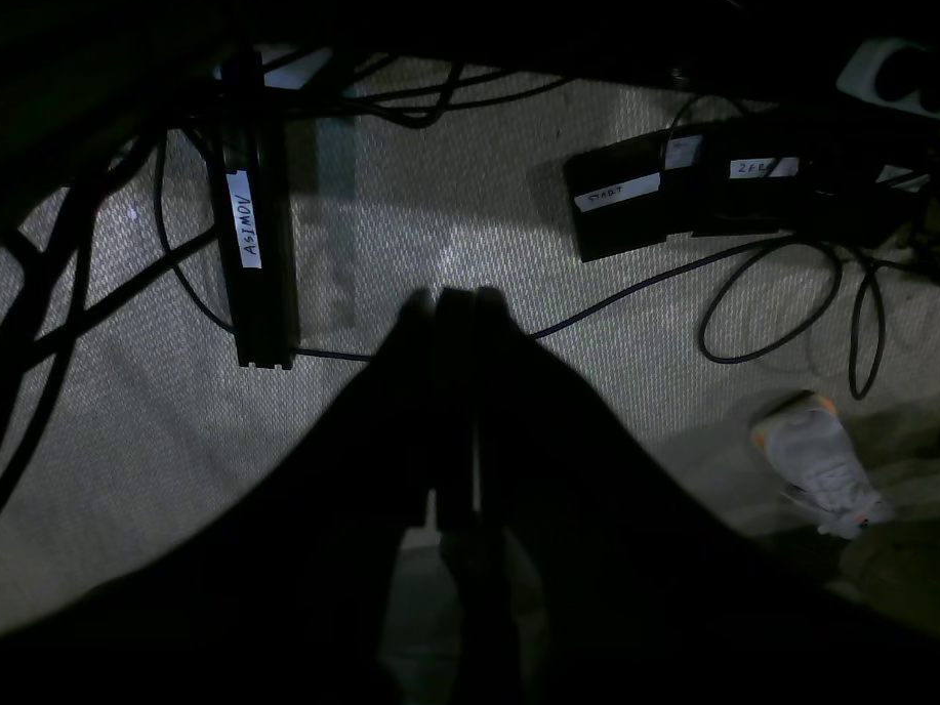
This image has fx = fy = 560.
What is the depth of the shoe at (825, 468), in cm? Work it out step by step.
Real size ≈ 11.4 cm
Opposite edges: (783, 493), (854, 452)
Apparent size = √((854 - 783)² + (493 - 452)²) = 82 px
Depth = focal length · real size / apparent size = 560 · 11.4 / 82 = 77.9 cm
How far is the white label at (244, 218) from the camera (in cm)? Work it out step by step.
Real size ≈ 8.1 cm
Opposite edges: (236, 173), (253, 268)
Apparent size = √((253 - 236)² + (268 - 173)²) = 97 px
Depth = focal length · real size / apparent size = 560 · 8.1 / 97 = 46.8 cm
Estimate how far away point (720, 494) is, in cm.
87.4
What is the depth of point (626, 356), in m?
0.698
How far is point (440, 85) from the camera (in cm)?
49.2
